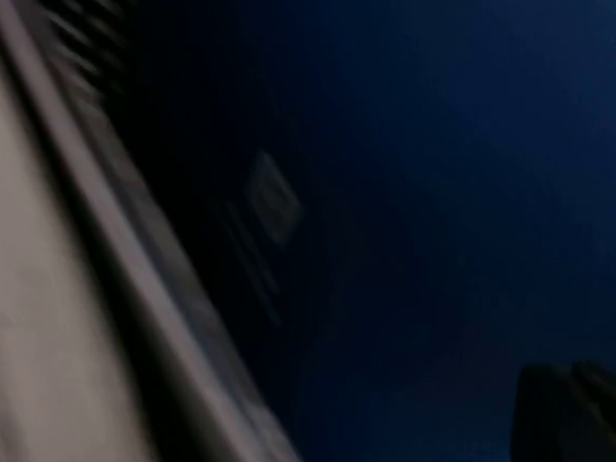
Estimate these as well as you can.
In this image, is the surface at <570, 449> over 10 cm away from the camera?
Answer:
no
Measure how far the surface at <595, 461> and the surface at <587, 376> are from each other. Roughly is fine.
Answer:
3 cm
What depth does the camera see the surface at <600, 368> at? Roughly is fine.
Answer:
11 cm
